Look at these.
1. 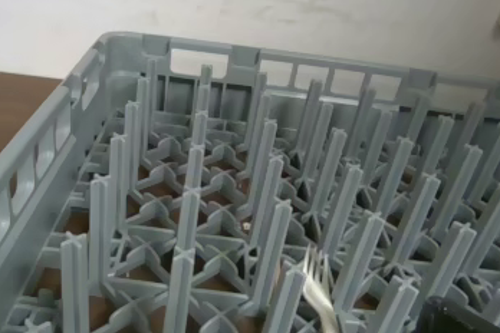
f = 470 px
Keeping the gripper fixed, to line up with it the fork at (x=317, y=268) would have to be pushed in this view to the left.
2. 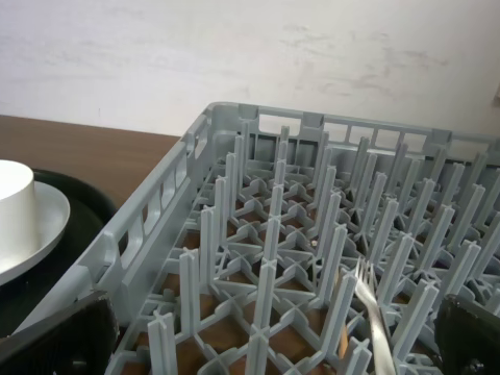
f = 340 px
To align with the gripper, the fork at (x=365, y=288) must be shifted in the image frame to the left.
